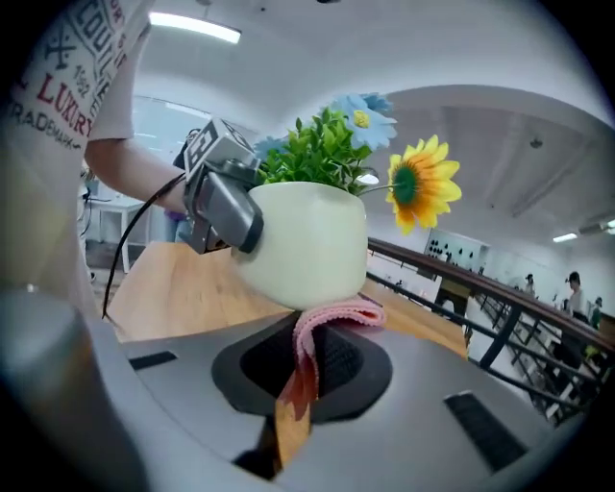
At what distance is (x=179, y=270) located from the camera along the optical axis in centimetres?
36.8

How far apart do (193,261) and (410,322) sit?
0.804 m

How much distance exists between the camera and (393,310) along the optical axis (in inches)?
18.80

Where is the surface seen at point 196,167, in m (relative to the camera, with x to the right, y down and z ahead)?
(-0.114, -0.077, 0.116)

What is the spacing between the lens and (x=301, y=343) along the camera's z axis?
0.087 meters

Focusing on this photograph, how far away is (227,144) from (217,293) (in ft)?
1.205

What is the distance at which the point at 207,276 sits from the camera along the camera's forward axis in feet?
1.319

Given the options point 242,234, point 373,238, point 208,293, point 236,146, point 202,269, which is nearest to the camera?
point 242,234

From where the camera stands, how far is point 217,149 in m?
0.114

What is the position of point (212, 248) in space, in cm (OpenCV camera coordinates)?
(-11.2, 0.6, 15.3)

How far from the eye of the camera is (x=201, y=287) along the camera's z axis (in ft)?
1.118

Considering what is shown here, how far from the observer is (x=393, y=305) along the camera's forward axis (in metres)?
0.526

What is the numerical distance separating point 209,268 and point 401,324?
0.677m

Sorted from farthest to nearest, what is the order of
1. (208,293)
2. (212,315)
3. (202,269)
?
(202,269)
(208,293)
(212,315)

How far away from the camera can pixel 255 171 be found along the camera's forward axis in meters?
0.154

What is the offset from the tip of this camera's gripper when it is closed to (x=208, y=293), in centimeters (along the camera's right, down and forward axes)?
(-25.9, 8.0, 22.4)

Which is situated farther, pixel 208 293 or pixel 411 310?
pixel 411 310

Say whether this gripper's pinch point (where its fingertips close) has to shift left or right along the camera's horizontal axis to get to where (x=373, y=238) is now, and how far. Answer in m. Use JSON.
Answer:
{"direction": "right", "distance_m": 0.420}

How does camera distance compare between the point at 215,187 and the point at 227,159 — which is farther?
the point at 227,159

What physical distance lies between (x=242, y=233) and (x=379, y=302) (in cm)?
60.2

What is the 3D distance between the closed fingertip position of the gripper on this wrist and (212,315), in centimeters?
28.2

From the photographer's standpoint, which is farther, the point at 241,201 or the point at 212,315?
the point at 212,315

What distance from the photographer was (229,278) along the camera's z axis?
435mm

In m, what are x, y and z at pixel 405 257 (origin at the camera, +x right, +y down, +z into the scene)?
(0.530, 0.074, 0.712)

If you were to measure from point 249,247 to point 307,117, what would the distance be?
2.182 metres

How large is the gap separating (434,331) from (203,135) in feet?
2.460

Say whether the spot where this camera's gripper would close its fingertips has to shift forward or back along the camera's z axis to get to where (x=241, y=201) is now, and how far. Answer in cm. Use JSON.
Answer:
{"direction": "back", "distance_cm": 2.1}
